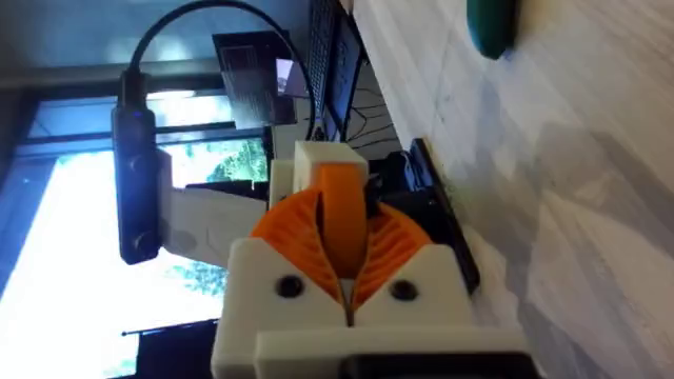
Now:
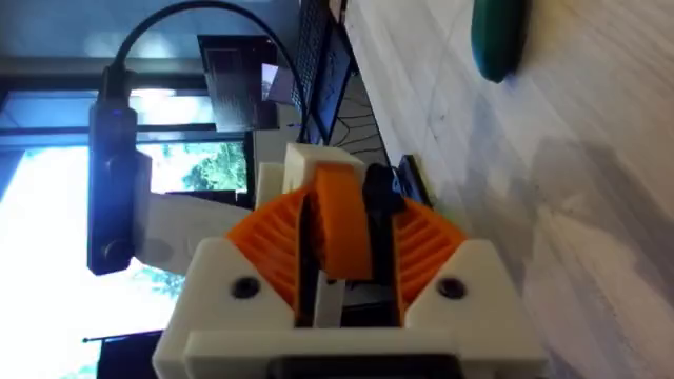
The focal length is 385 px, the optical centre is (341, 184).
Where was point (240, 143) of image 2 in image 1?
[260, 140]
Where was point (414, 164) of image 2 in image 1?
[424, 147]
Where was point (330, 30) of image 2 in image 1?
[339, 20]
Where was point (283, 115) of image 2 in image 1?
[300, 109]
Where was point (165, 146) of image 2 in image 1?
[188, 147]
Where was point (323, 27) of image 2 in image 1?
[333, 18]
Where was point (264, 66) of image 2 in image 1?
[279, 62]
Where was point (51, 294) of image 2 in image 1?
[90, 292]
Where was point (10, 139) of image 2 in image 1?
[42, 147]
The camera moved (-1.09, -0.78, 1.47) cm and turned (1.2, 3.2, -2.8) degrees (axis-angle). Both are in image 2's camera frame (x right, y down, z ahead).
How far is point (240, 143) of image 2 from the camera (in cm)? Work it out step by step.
Match in image 1: (260, 140)
Lens distortion: small
Corrected for the turn = (260, 140) rotated by (-1.2, -3.2, 2.8) degrees = (240, 143)
Parallax in x = 240 - 240 = 0 px, too small to triangulate
Depth ≈ 348.1 cm
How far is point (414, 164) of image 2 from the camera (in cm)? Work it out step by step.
Match in image 1: (424, 147)
Lens distortion: small
Corrected for the turn = (424, 147) rotated by (-1.2, -3.2, 2.8) degrees = (403, 159)
Parallax in x = 403 - 414 = -11 px
Pixels from centre = 403 - 341 = 62 px
Depth = (focal length × move right - pixels from centre × move ahead) / parallax = (385 × (-1.09) - 62 × 1.47) / (-11) = (-419.65 - 91.14) / (-11) = -510.79 / (-11) = 46.4 cm
